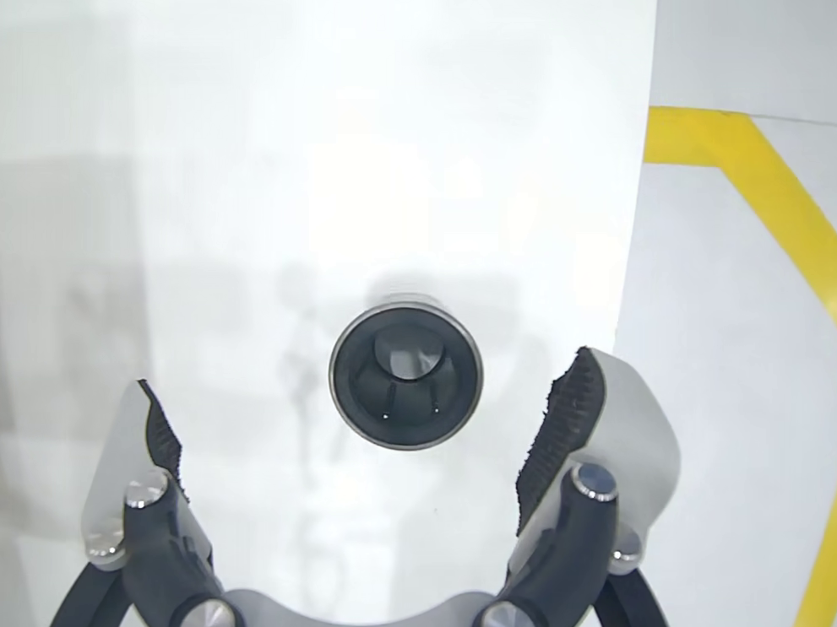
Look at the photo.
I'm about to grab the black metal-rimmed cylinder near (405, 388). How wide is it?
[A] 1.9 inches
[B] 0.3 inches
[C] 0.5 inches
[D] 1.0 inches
[A]
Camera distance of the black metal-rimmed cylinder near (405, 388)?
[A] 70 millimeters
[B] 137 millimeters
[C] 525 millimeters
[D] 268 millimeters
[B]
